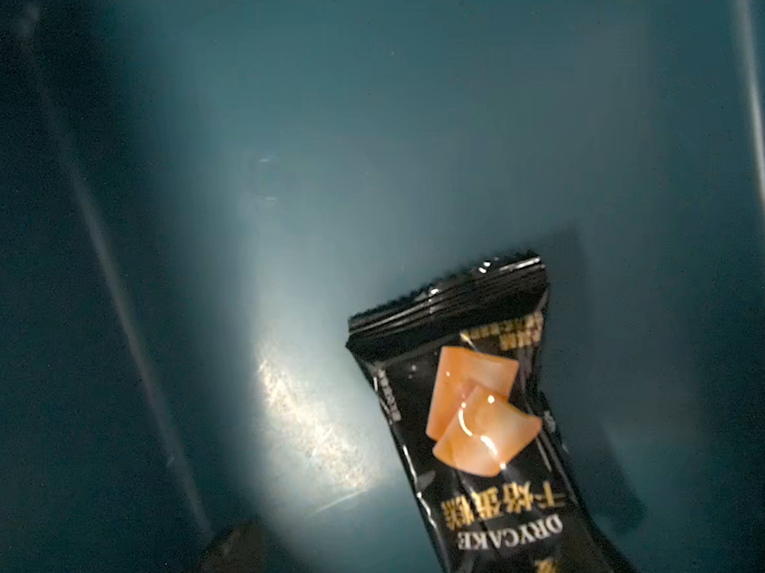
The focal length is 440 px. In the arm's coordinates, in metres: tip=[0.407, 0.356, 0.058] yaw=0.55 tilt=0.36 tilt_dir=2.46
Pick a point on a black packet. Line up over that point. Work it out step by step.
Black packet: at (477, 438)
Going straight down, the gripper lands at: (428, 488)
Error right in the image: about 0.012 m
Error up in the image: about 0.015 m
Image right, in the arm's axes = (cos(yaw), sin(yaw)) = (cos(0.55), sin(0.55)) = (0.853, 0.523)
Image up, in the arm's axes = (-sin(yaw), cos(yaw)) = (-0.523, 0.853)
Move = error right * image right + error up * image up = 0.012 * (0.853, 0.523) + 0.015 * (-0.523, 0.853) = (0.002, 0.019) m
Goal = tip + move = (0.407, 0.356) + (0.002, 0.019) = (0.409, 0.375) m
Distance to move = sqrt(0.002^2 + 0.019^2) = 0.019 m
Lined up before the move (within 0.02 m)? 0.019 < 0.02, so yes
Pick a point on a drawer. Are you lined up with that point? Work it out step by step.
Drawer: at (330, 103)
Going straight down, the gripper lands at: (428, 488)
Error right in the image: about -0.029 m
Error up in the image: about 0.095 m
Image right, in the arm's axes = (cos(yaw), sin(yaw)) = (cos(0.55), sin(0.55)) = (0.853, 0.523)
Image up, in the arm's axes = (-sin(yaw), cos(yaw)) = (-0.523, 0.853)
Move = error right * image right + error up * image up = -0.029 * (0.853, 0.523) + 0.095 * (-0.523, 0.853) = (-0.074, 0.066) m
Goal = tip + move = (0.407, 0.356) + (-0.074, 0.066) = (0.333, 0.422) m
Distance to move = sqrt((-0.074)^2 + 0.066^2) = 0.099 m
Lined up (within 0.02 m)? 0.099 >= 0.02, so no
